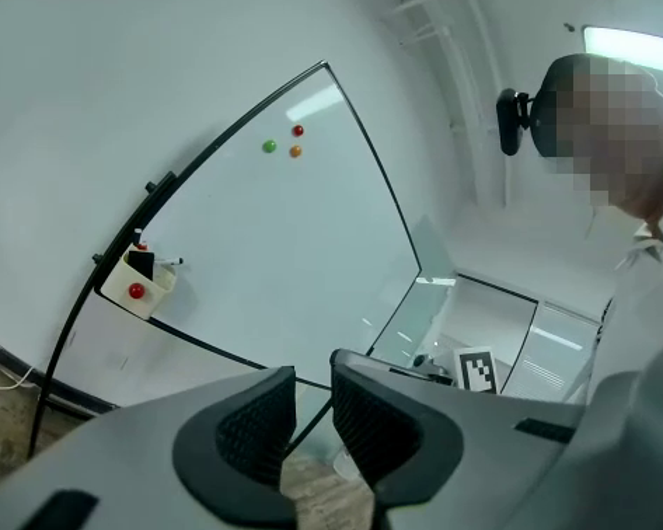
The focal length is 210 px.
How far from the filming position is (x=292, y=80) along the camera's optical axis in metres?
0.477

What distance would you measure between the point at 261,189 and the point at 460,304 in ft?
8.104

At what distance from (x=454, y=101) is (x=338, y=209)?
2057mm

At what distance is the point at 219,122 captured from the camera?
2.155 ft

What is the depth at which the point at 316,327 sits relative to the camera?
0.801m

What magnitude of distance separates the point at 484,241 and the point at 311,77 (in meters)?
2.428

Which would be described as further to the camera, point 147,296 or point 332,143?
point 332,143

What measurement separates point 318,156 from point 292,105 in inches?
6.50

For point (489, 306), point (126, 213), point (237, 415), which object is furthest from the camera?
point (489, 306)

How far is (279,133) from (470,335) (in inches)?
100.16

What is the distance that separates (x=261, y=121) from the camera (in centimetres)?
46.4

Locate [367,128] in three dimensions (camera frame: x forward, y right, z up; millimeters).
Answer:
(1173, 237, 834)

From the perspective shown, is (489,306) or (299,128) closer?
(299,128)

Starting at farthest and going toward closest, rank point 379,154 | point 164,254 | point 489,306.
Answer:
1. point 489,306
2. point 379,154
3. point 164,254

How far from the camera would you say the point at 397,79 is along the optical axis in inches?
48.66

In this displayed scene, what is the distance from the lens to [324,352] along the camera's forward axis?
2.899 ft

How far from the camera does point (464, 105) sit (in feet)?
5.040

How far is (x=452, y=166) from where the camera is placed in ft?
6.731

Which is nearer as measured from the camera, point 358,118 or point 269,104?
point 269,104

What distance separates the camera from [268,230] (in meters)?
0.565

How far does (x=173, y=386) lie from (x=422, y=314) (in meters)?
1.873

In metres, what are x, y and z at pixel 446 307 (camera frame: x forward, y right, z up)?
(2.155, 1.246, -0.454)

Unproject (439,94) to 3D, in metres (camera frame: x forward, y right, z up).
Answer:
(1.627, 1.069, 1.617)
